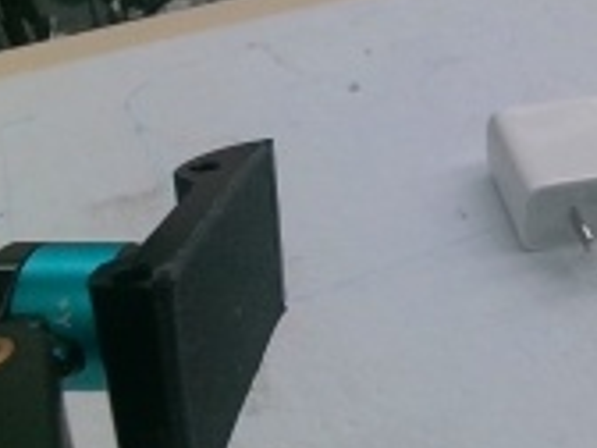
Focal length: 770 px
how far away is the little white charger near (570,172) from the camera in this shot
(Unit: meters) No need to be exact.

0.23m.

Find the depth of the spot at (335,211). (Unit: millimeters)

281mm.

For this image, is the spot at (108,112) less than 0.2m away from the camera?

No.

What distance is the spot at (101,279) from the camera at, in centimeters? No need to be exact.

8cm.

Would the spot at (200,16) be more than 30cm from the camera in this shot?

Yes.

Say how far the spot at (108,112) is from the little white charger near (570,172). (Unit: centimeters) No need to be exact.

21cm.

